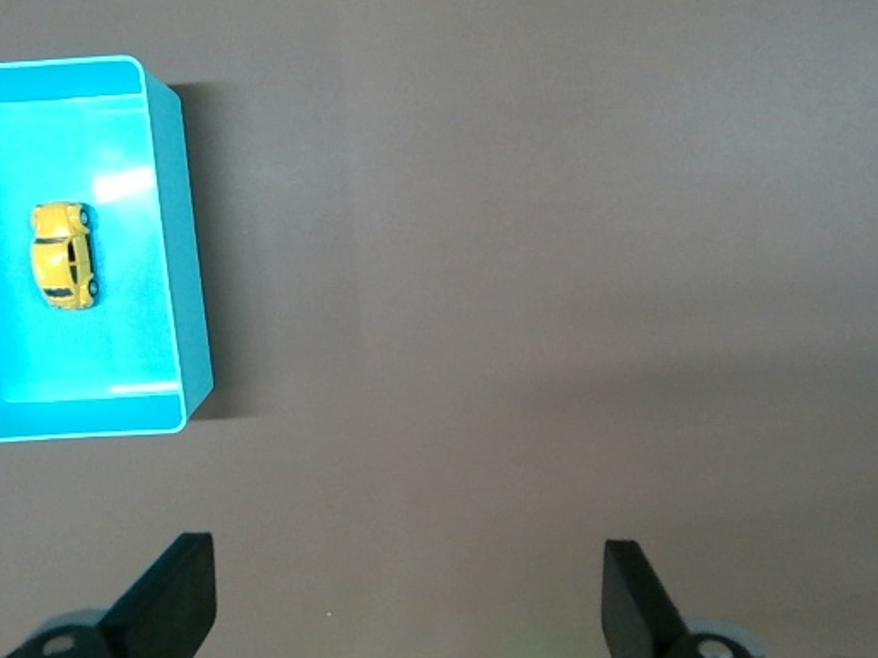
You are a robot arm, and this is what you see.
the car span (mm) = 101
